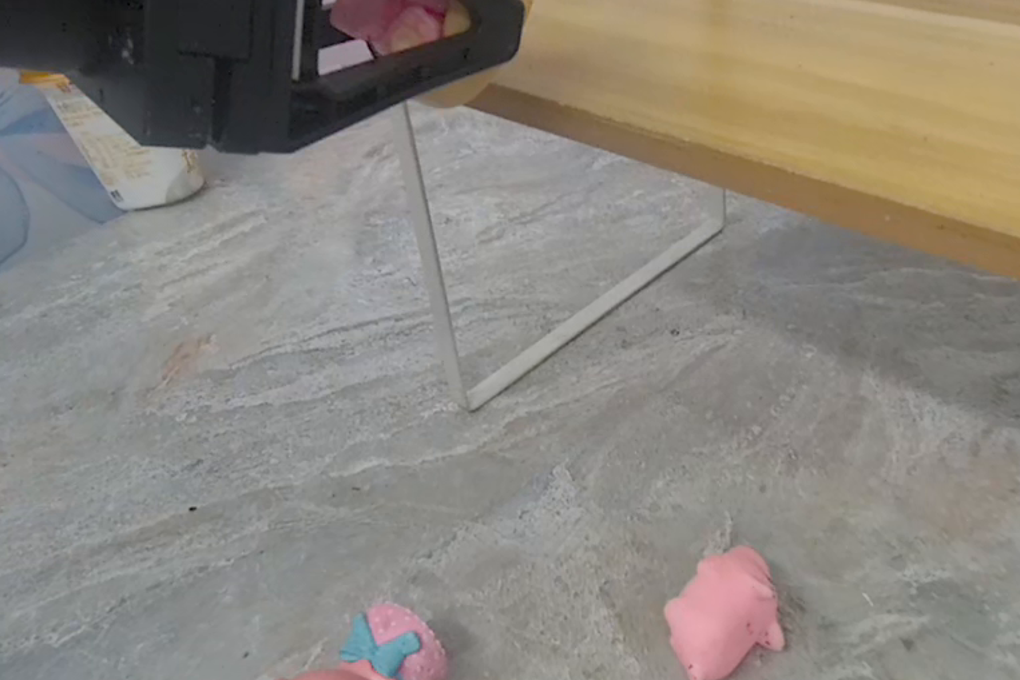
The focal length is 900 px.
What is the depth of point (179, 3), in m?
0.18
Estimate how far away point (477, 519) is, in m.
0.38
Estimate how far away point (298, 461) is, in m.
0.42
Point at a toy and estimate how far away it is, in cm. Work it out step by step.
Location: (721, 615)
Edges: (670, 634), (776, 596)
Apparent span = √((776 − 670)² + (634 − 596)²) = 113 px
Real span ≈ 3.8 cm
Distance from the camera = focal length × real span ÷ apparent span = 900 × 3.8 ÷ 113 = 30.3 cm
